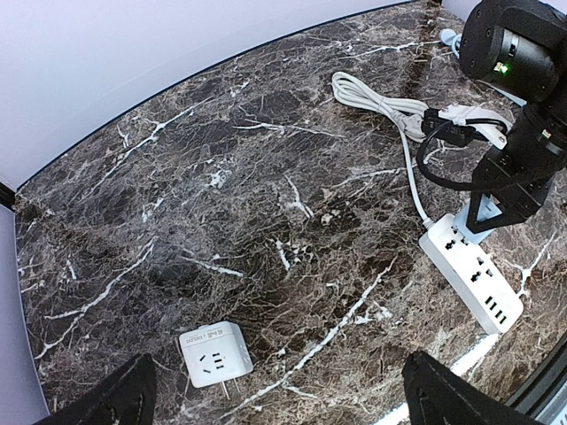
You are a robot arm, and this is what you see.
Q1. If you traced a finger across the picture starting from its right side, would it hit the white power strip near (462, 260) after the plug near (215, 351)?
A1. no

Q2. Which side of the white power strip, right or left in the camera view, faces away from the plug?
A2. right

